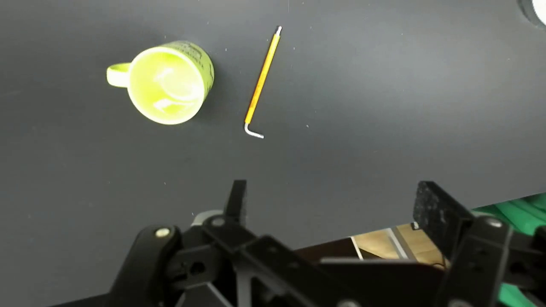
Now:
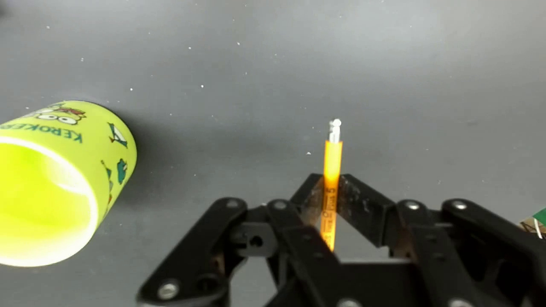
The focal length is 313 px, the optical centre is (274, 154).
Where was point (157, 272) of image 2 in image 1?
on the gripper
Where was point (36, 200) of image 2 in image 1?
[154, 90]
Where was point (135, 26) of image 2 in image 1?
[243, 17]
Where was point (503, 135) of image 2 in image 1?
[424, 162]
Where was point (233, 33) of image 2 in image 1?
[292, 41]
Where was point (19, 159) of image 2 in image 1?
[154, 65]
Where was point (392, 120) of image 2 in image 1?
[362, 125]
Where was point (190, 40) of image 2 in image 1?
[268, 36]
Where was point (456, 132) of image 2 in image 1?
[397, 148]
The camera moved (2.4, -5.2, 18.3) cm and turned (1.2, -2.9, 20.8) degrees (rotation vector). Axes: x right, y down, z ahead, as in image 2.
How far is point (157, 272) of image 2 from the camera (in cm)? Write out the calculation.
Match in image 1: it moves with the camera, so can't triangulate
Depth by eye ≈ 8.9 cm
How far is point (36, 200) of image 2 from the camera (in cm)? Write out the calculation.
Match in image 1: (154, 90)
Lens distortion: small
Without the rotation = (154, 90) rotated by (-1.2, 2.9, -20.8) degrees = (159, 141)
Parallax in x = 159 − 36 = 123 px
Pixels from centre = 159 − 274 = -115 px
Depth = (focal length × move right − pixels from centre × move ahead) / parallax = (313 × 2.4 − (-115) × 18.3) / 123 = (751.2 − (-2104.5)) / 123 = 2855.7 / 123 = 23.2 cm
